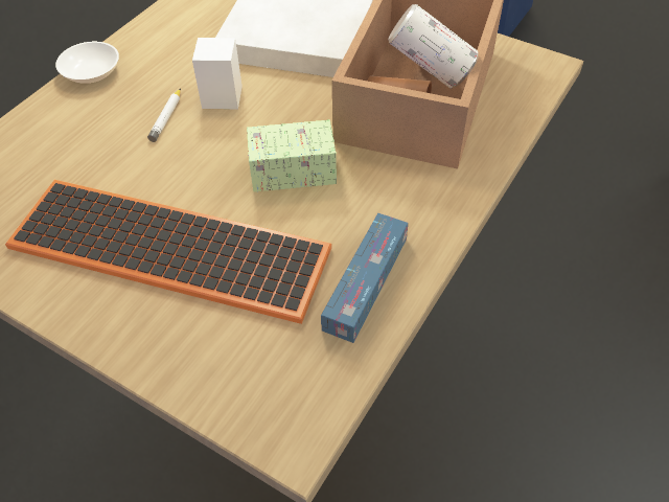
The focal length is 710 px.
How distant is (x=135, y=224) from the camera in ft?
3.286

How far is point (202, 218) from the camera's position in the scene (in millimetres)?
1003

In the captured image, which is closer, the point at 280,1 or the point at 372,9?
the point at 372,9

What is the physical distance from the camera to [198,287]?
932 mm

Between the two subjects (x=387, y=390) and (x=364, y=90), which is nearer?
(x=364, y=90)

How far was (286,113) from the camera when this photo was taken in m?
1.165

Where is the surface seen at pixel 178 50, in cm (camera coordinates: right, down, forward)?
(-28.1, -35.9, 127.5)

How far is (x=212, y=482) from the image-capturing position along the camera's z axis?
1.651m

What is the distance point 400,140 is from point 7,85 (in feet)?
6.621

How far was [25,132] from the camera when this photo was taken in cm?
114.5

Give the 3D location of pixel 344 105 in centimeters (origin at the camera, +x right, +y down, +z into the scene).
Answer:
(1.5, -21.7, 105.6)

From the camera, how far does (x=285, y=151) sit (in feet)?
3.337

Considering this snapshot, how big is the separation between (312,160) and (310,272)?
17.6cm

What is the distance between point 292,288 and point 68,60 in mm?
636

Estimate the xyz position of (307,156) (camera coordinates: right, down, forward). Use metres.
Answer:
(-0.038, -0.135, 1.012)

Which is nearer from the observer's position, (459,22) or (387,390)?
(459,22)

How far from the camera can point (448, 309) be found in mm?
1943

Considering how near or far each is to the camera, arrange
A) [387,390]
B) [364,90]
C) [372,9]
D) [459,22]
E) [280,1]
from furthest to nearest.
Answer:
[387,390] > [280,1] > [459,22] > [372,9] > [364,90]

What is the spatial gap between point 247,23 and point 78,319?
24.37 inches

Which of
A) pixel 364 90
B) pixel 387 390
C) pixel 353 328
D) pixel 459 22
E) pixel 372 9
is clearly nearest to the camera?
pixel 353 328

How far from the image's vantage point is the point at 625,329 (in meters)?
1.895

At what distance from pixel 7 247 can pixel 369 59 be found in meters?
0.625

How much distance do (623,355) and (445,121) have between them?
43.93 inches
